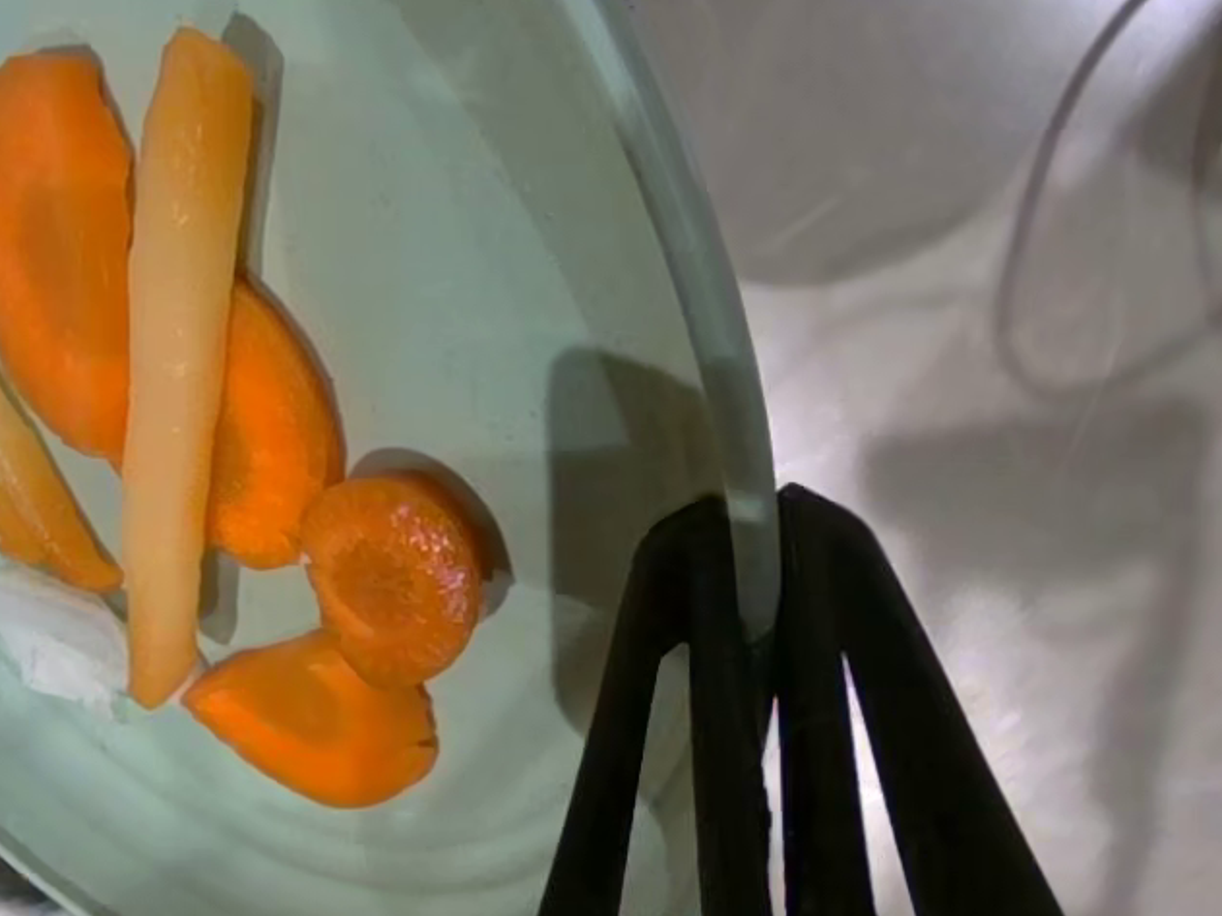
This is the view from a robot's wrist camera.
Question: What gripper opening do I need for the scraps near x=184, y=446? (in centimetres)
Answer: around 1.1 cm

Question: Need depth of the dish near x=417, y=194 from the camera. (in centimetres)
Answer: around 13.6 cm

